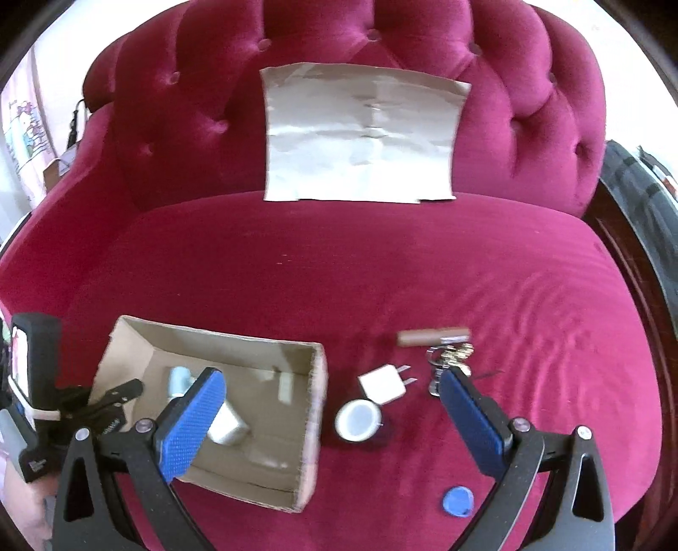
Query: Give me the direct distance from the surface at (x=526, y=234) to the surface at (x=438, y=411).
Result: approx. 31.9 cm
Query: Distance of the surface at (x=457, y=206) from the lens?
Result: approx. 36.9 cm
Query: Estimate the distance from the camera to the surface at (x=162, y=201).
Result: approx. 46.9 cm
